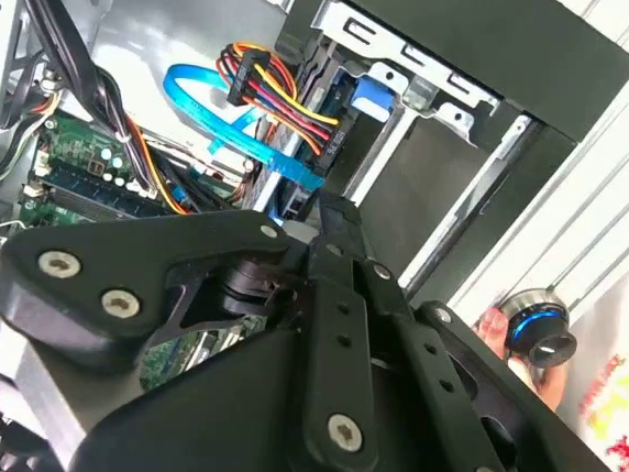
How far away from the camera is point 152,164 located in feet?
0.92

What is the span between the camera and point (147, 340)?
6.8 cm

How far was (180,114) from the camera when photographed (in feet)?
1.09

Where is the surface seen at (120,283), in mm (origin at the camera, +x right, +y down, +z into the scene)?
(-33, 8, 72)

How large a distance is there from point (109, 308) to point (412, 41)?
146 millimetres

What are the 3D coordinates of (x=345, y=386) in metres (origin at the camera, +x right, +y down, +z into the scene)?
(0.005, 0.024, 0.070)

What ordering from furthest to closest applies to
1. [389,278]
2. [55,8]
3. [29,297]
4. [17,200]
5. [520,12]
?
[17,200], [55,8], [520,12], [389,278], [29,297]

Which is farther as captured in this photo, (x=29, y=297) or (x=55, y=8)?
(x=55, y=8)

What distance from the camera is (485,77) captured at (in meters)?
0.17

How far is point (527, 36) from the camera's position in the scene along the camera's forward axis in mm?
165

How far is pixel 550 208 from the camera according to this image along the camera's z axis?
403 mm

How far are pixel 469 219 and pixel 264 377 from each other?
153 mm

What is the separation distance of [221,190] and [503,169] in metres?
0.20

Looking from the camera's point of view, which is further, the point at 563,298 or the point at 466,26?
the point at 563,298

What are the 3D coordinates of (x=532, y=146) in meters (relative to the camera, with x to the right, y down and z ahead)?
(0.091, -0.037, 0.184)

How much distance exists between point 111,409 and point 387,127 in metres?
0.17

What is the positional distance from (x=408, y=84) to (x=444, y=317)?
0.11m

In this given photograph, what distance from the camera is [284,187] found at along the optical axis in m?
0.21

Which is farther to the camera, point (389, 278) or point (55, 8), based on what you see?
point (55, 8)

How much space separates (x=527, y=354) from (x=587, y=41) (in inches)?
13.11

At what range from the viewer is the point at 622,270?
1.463ft

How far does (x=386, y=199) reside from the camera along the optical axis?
1.071 ft

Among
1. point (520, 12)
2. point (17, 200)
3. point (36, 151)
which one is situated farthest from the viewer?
point (17, 200)
